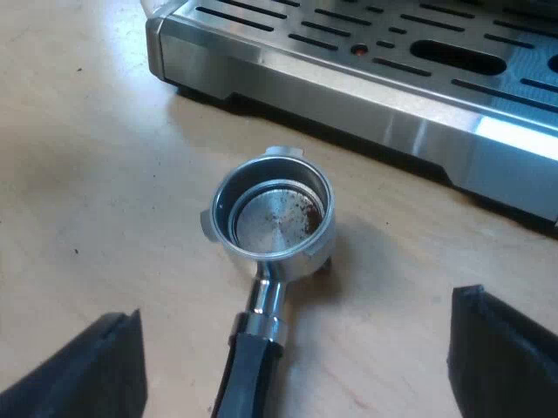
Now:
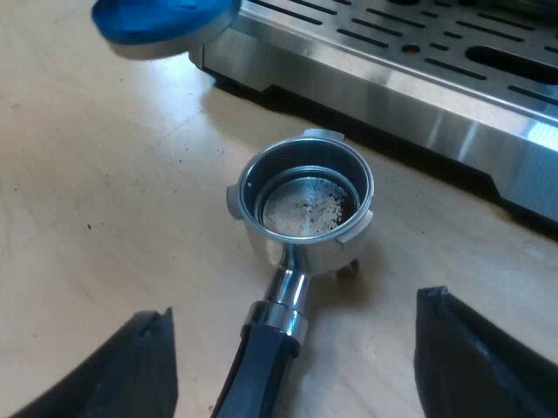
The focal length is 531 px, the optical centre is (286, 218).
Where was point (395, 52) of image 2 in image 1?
[345, 54]
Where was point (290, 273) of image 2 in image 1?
[267, 283]
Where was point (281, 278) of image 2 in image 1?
[259, 288]
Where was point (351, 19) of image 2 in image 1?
[301, 22]
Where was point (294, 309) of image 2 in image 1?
[274, 316]
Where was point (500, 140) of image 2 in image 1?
[447, 134]
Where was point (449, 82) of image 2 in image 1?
[397, 81]
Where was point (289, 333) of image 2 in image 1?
[272, 339]
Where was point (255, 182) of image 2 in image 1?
[226, 203]
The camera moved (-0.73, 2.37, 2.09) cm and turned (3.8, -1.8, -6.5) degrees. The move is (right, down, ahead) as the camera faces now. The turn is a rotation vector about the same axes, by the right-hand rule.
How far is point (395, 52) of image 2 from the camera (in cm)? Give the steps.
Same point in image 1: (345, 54)
Lens distortion: small
With the camera's turn undone = (345, 54) rotated by (-3.8, 1.8, 6.5) degrees = (377, 100)
Parallax in y = 100 - 52 = 48 px
Pixels from centre = 100 - 218 = -118 px
Depth = (focal length · move down - pixels from centre · move ahead) / parallax = (531 · 2.37 - (-118) · 2.09) / 48 = (1258.47 - (-246.62)) / 48 = 1505.09 / 48 = 31.4 cm
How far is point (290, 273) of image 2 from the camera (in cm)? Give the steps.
Same point in image 1: (267, 283)
Lens distortion: small
With the camera's turn undone = (267, 283) rotated by (-3.8, 1.8, 6.5) degrees = (274, 317)
Parallax in y = 317 - 273 = 44 px
Pixels from centre = 317 - 218 = 99 px
Depth = (focal length · move down - pixels from centre · move ahead) / parallax = (531 · 2.37 - 99 · 2.09) / 44 = (1258.47 - 206.91) / 44 = 1051.56 / 44 = 23.9 cm
